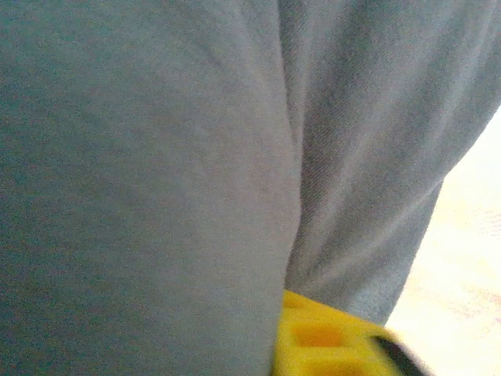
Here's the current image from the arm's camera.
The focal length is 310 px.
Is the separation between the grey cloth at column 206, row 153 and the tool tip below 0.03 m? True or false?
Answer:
False
